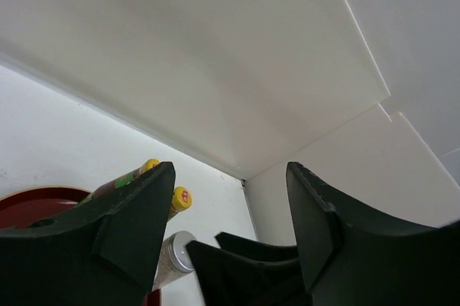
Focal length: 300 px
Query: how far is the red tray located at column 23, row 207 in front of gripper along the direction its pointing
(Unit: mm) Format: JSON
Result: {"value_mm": 104}
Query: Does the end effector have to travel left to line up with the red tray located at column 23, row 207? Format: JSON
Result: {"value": true}
